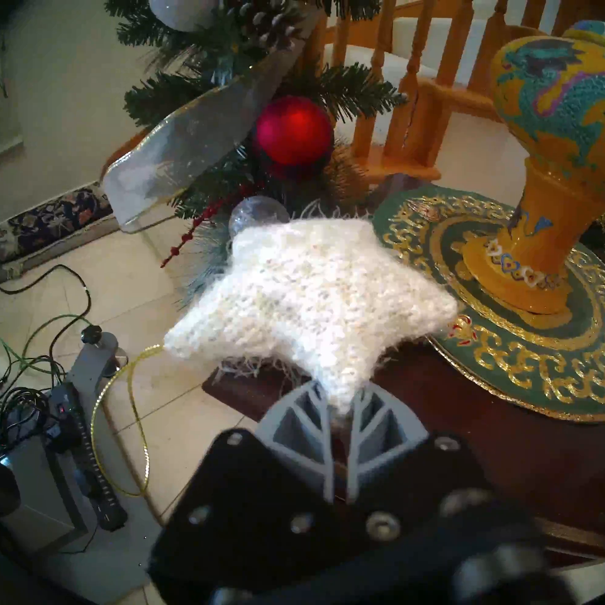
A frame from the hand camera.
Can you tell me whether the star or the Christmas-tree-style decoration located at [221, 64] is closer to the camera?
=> the star
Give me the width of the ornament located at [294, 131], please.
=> ~0.072 m
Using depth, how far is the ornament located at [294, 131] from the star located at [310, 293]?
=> ~0.195 m
